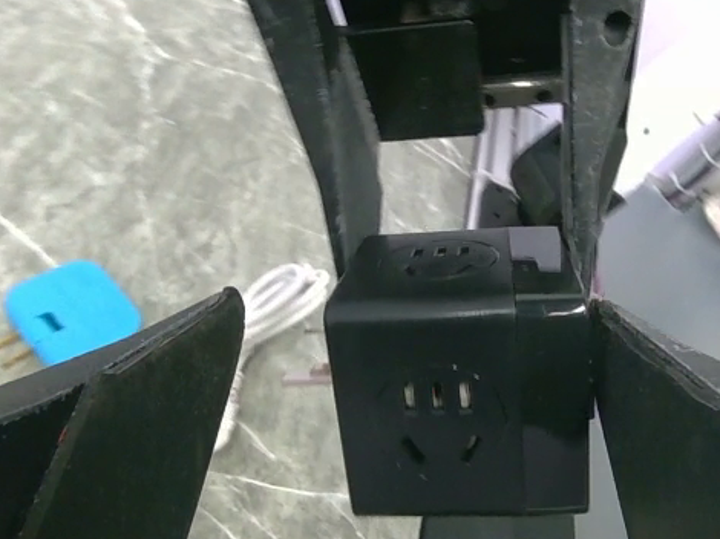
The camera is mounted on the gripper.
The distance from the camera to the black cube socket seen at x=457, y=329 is 132 millimetres.
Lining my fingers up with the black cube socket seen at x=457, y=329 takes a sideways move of 11 millimetres right.
